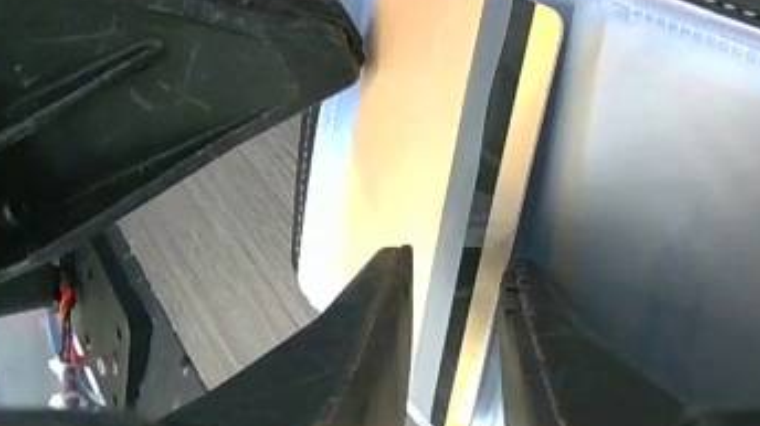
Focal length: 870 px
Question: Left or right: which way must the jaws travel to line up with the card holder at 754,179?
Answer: right

